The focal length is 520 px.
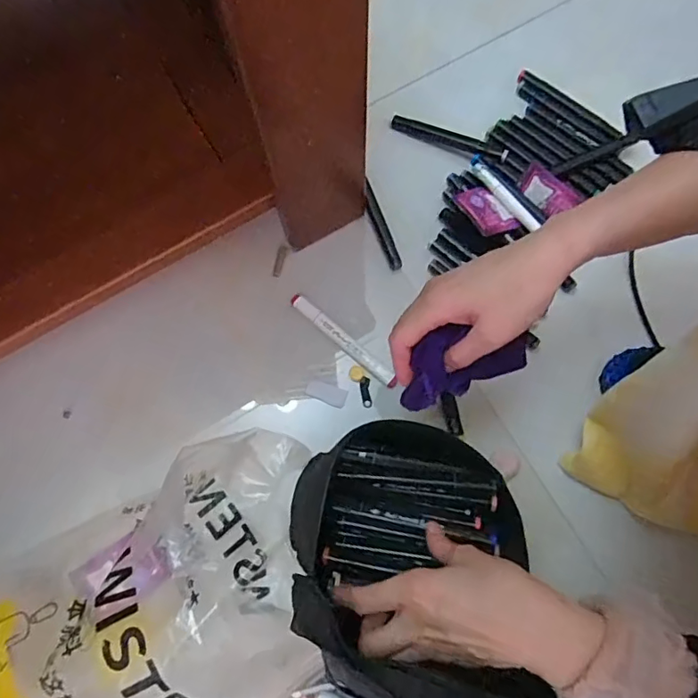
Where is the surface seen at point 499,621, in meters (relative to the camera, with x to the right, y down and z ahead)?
(0.095, 0.172, 0.331)

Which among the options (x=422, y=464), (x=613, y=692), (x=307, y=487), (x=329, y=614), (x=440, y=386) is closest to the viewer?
(x=613, y=692)

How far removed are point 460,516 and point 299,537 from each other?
0.547ft

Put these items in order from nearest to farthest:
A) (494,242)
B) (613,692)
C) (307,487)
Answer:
1. (613,692)
2. (307,487)
3. (494,242)

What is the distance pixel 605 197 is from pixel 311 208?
32.8 cm

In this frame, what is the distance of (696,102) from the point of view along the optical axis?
1.182 feet

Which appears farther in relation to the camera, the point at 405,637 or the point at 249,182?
the point at 249,182

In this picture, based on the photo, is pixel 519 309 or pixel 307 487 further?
pixel 307 487

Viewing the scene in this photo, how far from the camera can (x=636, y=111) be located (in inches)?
14.59

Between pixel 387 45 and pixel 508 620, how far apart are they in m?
0.817

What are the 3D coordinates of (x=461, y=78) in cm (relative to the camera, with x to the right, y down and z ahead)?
(14.9, -36.0, 68.6)

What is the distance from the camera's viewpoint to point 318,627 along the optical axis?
33.1cm

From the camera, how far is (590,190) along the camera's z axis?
0.629 m

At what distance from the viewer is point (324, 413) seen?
581 millimetres

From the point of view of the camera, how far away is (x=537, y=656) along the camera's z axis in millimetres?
323

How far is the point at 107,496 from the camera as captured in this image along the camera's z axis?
1.911 feet

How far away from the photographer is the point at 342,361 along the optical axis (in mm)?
589

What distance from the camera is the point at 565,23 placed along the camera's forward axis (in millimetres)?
748

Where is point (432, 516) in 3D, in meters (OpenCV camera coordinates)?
(0.074, 0.148, 0.463)

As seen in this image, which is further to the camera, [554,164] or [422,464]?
[554,164]

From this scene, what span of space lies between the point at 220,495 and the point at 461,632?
30.2 centimetres

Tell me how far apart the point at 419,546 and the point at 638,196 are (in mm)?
322

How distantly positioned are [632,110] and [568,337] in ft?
1.006
